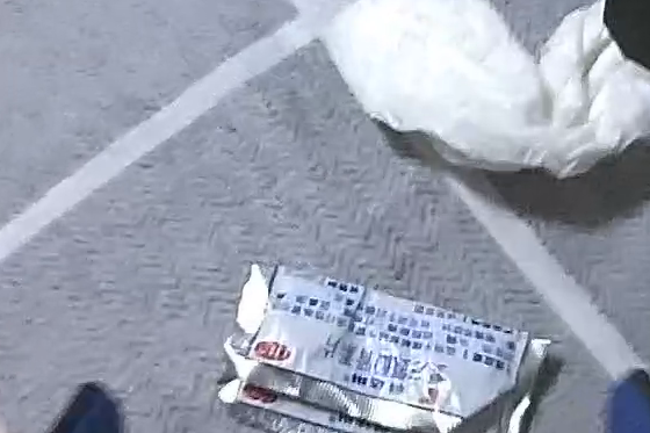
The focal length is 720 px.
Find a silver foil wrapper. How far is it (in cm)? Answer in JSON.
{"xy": [390, 375], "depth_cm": 12.5}
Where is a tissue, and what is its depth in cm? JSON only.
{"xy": [482, 79], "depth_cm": 13.6}
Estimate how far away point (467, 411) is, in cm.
12.1
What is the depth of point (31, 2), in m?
0.172
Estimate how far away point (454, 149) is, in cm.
14.4
